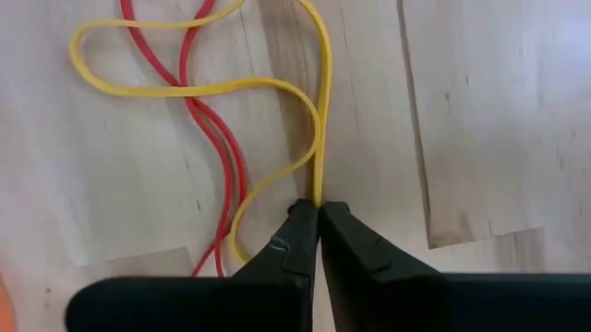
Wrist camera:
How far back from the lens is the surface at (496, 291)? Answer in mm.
36 millimetres.

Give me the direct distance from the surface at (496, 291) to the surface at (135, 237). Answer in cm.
11.2 centimetres.

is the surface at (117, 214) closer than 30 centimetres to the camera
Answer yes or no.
Yes.

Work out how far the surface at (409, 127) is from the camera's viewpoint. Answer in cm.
10.4 centimetres.

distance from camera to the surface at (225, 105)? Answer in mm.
102 millimetres.

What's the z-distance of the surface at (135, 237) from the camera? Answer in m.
0.110 metres.

